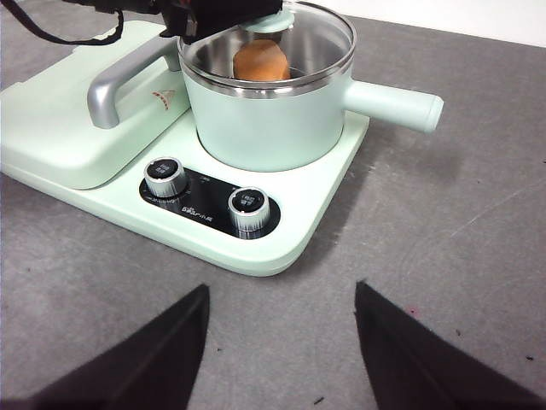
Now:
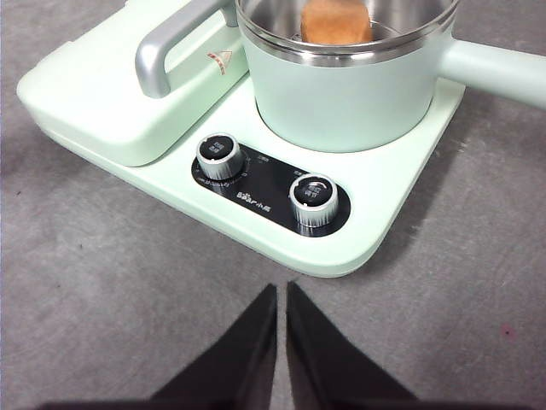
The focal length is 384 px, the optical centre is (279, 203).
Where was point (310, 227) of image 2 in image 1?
[247, 231]
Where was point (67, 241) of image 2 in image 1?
[15, 265]
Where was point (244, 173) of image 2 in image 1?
[188, 191]
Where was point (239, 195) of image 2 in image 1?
[184, 209]
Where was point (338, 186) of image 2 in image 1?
[269, 197]
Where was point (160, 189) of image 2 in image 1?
[110, 207]
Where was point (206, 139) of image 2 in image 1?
[153, 162]
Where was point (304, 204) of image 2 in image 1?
[242, 211]
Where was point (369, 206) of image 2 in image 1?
[296, 212]
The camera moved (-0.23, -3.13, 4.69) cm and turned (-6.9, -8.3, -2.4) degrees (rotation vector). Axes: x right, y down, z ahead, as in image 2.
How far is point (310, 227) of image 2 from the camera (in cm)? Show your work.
Match in image 1: (247, 231)
Lens distortion: small
Corrected for the turn = (247, 231) rotated by (6.9, 8.3, 2.4) degrees = (303, 184)
Shift in y = 184 - 227 = -43 px
Pixels from centre = 184 - 203 = -19 px
Depth = (focal length · move down - pixels from centre · move ahead) / shift = (384 · (-3.13) - (-19) · 4.69) / (-43) = (-1201.92 - (-89.11)) / (-43) = -1112.81 / (-43) = 25.9 cm
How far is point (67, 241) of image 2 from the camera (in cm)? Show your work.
Match in image 1: (15, 265)
Lens distortion: small
Corrected for the turn = (15, 265) rotated by (6.9, 8.3, 2.4) degrees = (91, 206)
Shift in y = 206 - 241 = -35 px
Pixels from centre = 206 - 203 = 3 px
Depth = (focal length · move down - pixels from centre · move ahead) / shift = (384 · (-3.13) - 3 · 4.69) / (-35) = (-1201.92 - 14.07) / (-35) = -1215.99 / (-35) = 34.7 cm
